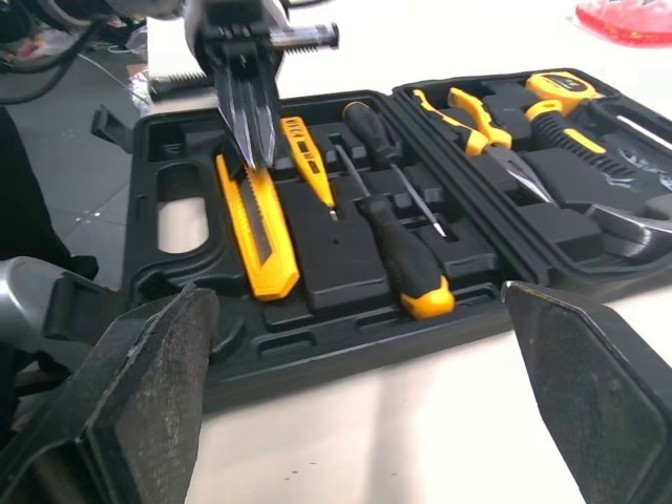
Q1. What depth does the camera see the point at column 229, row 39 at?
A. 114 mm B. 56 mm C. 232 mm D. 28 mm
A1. C

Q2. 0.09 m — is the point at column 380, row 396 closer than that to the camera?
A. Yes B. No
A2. B

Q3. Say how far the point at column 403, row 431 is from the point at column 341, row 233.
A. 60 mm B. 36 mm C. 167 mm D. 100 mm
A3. D

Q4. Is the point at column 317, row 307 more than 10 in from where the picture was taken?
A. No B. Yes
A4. A

